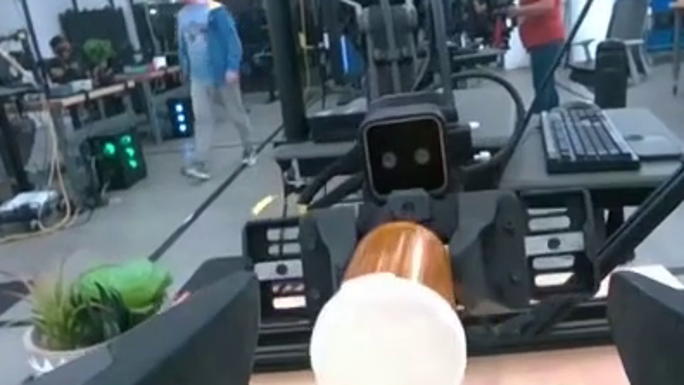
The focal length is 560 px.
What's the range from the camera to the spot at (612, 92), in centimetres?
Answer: Maybe 229.9 centimetres.
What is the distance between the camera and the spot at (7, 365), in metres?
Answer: Roughly 2.414 metres.
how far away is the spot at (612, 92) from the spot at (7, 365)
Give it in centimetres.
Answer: 278.9 centimetres or so.
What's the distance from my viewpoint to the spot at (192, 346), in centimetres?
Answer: The camera is 8.0 centimetres from the spot at (192, 346).
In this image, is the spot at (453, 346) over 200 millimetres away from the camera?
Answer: no
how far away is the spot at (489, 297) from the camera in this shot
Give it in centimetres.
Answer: Maybe 24.0 centimetres.
